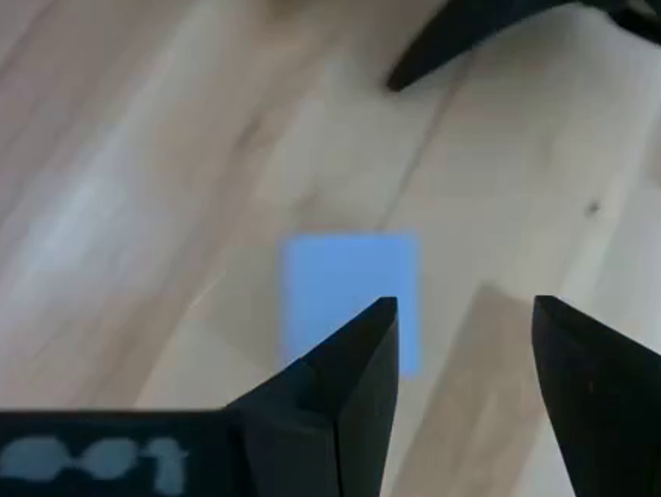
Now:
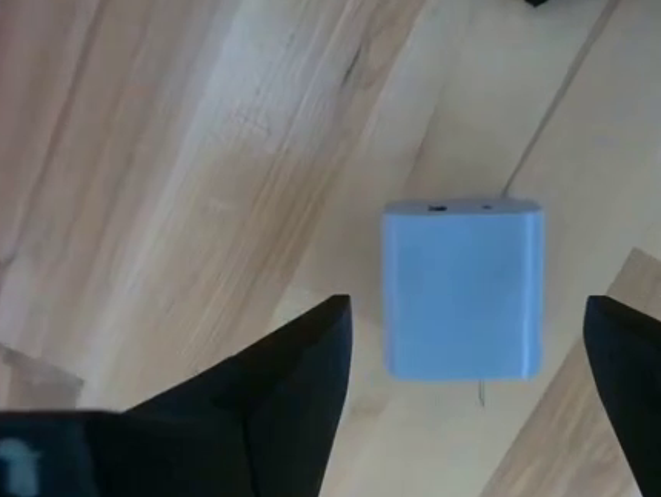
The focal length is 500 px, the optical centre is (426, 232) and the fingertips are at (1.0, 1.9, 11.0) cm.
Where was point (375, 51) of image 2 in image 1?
[267, 125]
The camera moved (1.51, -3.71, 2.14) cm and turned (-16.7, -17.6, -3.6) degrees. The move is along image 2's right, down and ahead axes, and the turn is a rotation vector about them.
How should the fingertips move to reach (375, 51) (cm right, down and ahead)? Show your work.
Match in image 1: (267, 125)
Lens distortion: small
Corrected for the turn = (267, 125) rotated by (16.7, 17.6, 3.6) degrees = (430, -40)
Parallax in y = -40 − 51 = -91 px
Pixels from centre = -40 − 232 = -272 px
Depth = (focal length × move down − pixels from centre × move ahead) / parallax = (500 × (-3.71) − (-272) × 2.14) / (-91) = (-1855 − (-582.08)) / (-91) = -1272.92 / (-91) = 14.0 cm
Right of the camera = (x − centre x) × depth / focal length = (375 − 426) × 14.0 / 500 = -1.4 cm
Down from the camera = (y − centre y) × depth / focal length = (51 − 232) × 14.0 / 500 = -5.1 cm
Offset = (right, down, depth) − fingertips = (-1.4, -5.1, 14.0) − (1.0, 1.9, 11.0) = (-2.4, -7.0, 3.0) cm
Would the fingertips close on that exact spot? no
